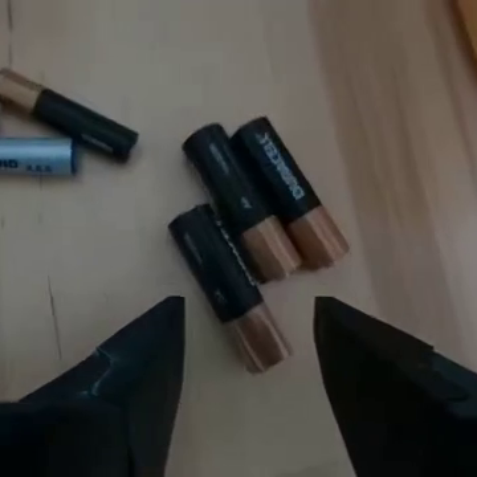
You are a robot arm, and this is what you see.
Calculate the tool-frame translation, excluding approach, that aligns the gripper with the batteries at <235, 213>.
left 0.2 cm and up 2.0 cm
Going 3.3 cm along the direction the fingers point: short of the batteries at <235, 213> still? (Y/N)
N
